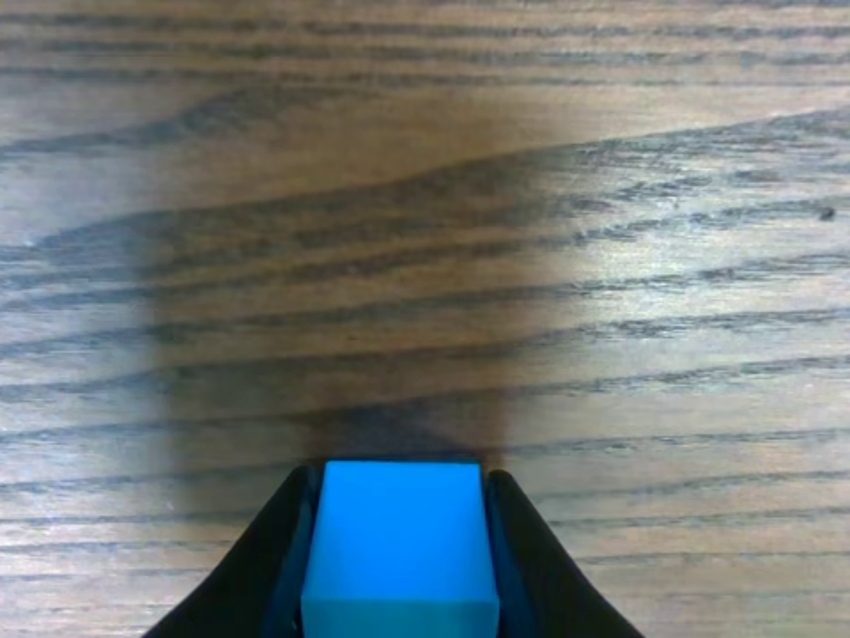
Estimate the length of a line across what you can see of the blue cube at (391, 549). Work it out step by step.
Physical span ≈ 2.4 cm
Edge pixels: (310, 549), (489, 549)
Span in pixels = 489 - 310 = 179 px
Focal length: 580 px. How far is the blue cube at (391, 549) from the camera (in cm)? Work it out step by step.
Depth = focal length × physical span / span in pixels = 580 × 2.4 / 179 = 7.8 cm
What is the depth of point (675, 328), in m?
0.083
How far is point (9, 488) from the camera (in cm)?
10.2
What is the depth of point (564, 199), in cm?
7.6
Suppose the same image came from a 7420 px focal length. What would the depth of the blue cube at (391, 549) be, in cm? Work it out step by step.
Depth = focal length × physical span / span in pixels = 7420 × 2.4 / 179 = 99.5 cm
